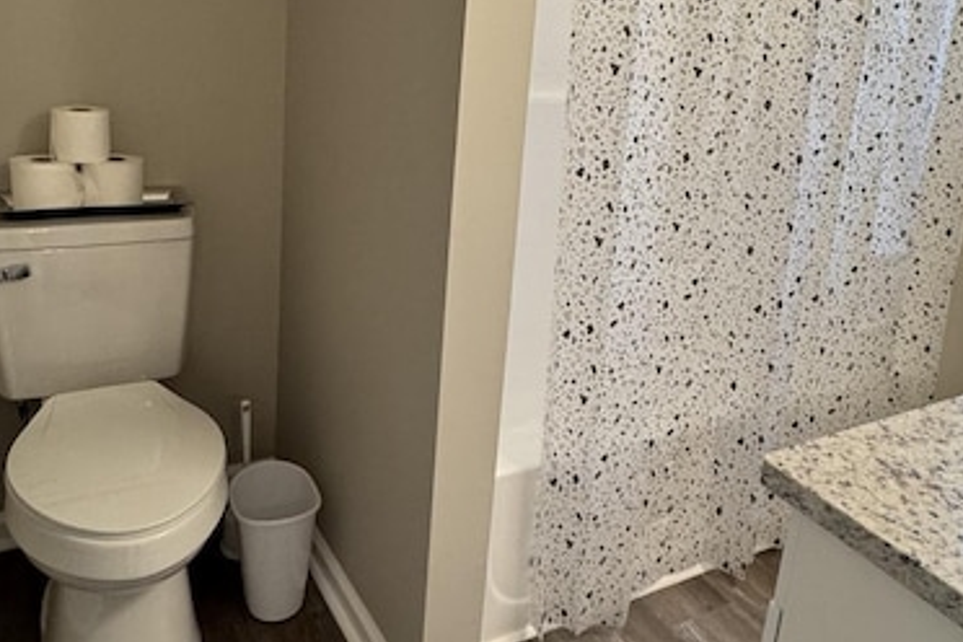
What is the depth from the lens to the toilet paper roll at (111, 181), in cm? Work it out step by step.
Edges: (79, 181), (143, 181)
Actual size parallel to the image plane: about 13.2 cm
Apparent size = 143 - 79 = 64 px
Focal length: about 850 px
Depth = focal length * actual size / apparent size = 850 * 13.2 / 64 = 175.3 cm
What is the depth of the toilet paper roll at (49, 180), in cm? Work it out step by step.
Edges: (8, 183), (80, 183)
Actual size parallel to the image plane: about 14.3 cm
Apparent size = 80 - 8 = 72 px
Depth = focal length * actual size / apparent size = 850 * 14.3 / 72 = 168.8 cm
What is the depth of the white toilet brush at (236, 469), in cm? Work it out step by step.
Edges: (249, 399), (228, 560)
Actual size parallel to the image plane: about 36.4 cm
Apparent size = sqrt((249 - 228)^2 + (560 - 399)^2) = 162 px
Depth = focal length * actual size / apparent size = 850 * 36.4 / 162 = 191.0 cm
